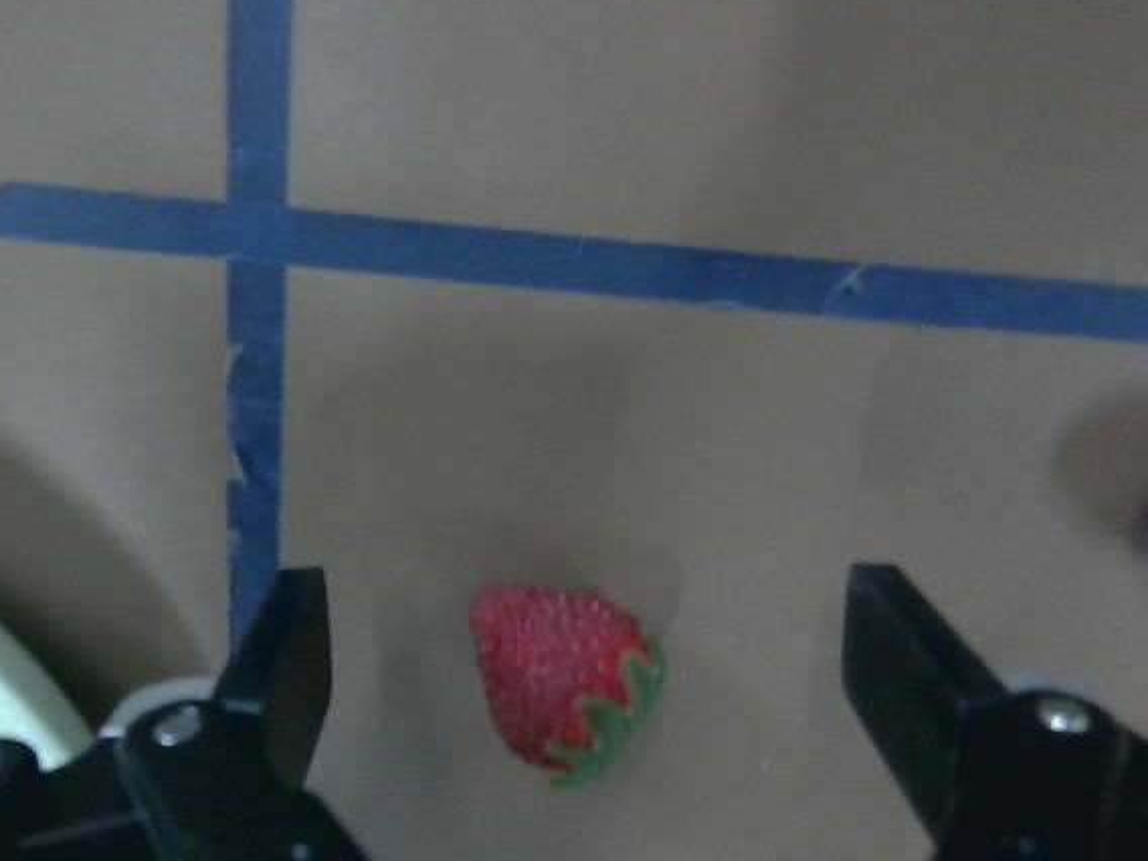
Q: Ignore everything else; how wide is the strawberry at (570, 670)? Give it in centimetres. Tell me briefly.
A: About 4 centimeters, judging by the image.
